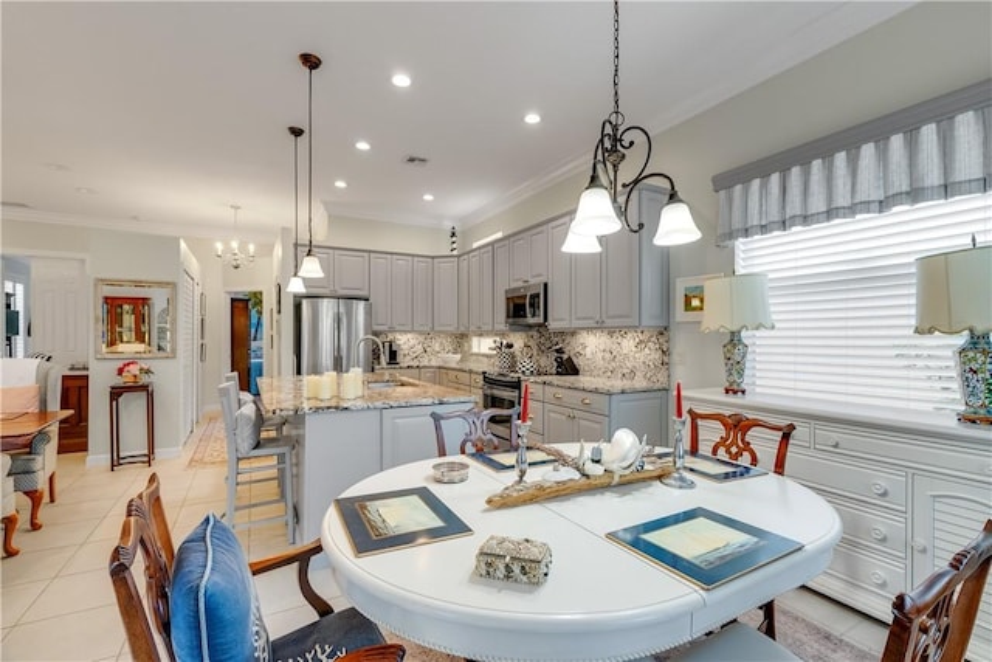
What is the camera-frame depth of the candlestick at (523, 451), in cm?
154.3
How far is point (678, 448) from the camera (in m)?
1.647
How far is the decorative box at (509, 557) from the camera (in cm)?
99.1
